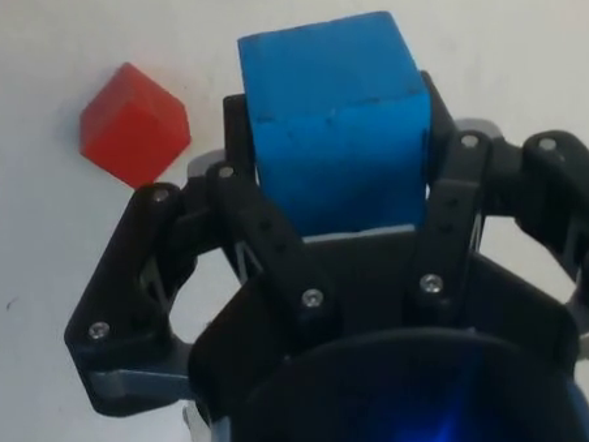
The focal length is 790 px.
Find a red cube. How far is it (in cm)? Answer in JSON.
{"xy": [134, 124], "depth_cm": 46.9}
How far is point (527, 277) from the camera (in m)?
0.66
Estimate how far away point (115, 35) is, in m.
0.49
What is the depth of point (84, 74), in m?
0.50
